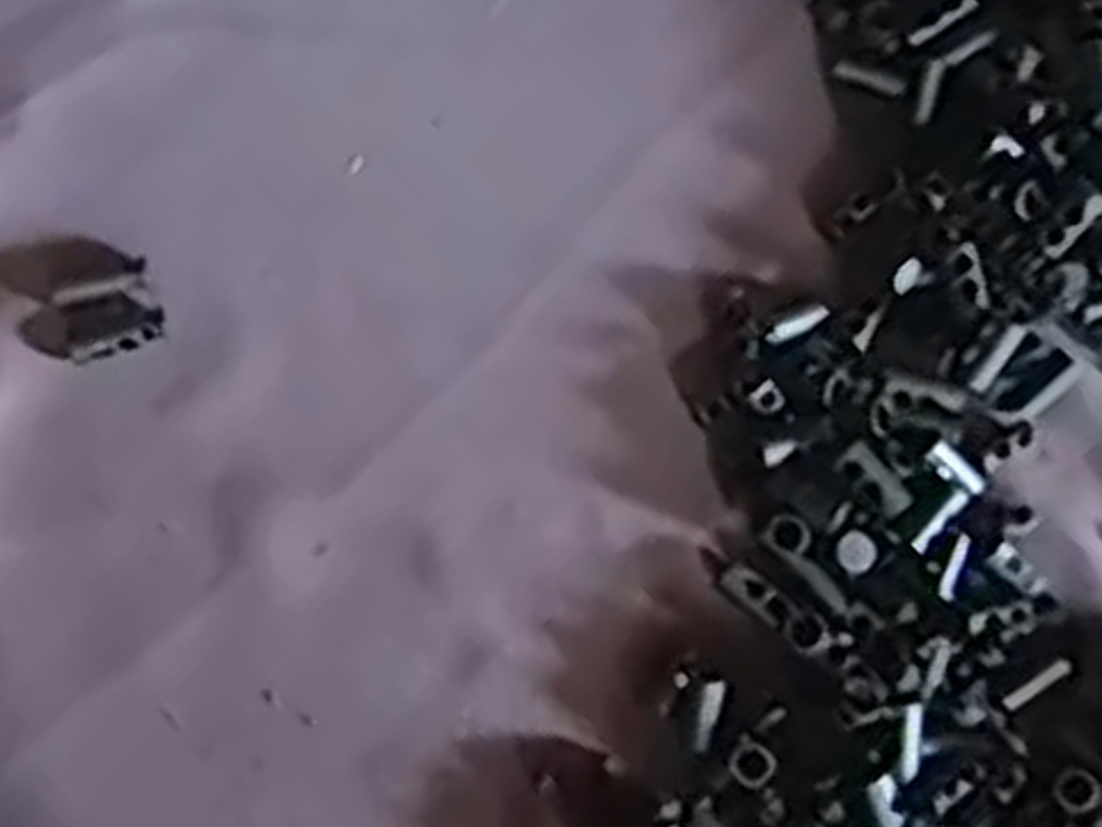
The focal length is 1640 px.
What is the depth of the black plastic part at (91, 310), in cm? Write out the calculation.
Edge pixels: (23, 342), (154, 296)
True size ≈ 3.4 cm
Size in pixels = √((154 - 23)² + (342 - 296)²) = 139 px
Depth = focal length · true size / size in pixels = 1640 · 3.4 / 139 = 40.1 cm
